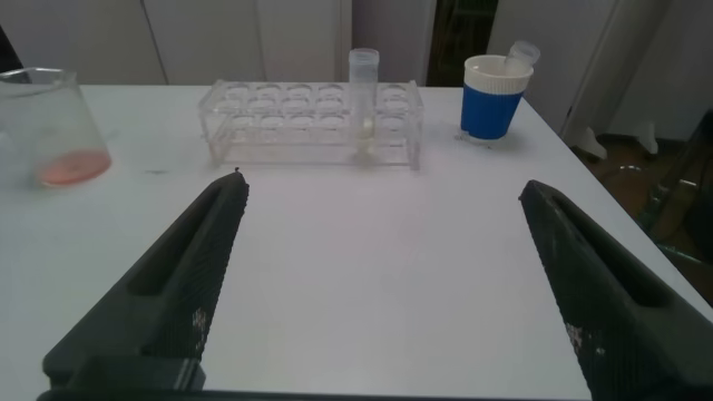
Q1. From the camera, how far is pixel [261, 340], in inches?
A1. Its depth is about 10.0 inches.

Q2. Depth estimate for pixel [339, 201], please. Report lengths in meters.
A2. Its depth is about 0.369 meters.

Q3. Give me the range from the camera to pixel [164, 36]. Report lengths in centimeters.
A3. Approximately 131.7 centimeters.

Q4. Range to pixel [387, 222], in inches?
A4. Roughly 13.6 inches from the viewpoint.

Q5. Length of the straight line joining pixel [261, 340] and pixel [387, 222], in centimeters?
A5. 15.5 centimeters

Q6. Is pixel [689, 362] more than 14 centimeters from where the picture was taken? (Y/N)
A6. N

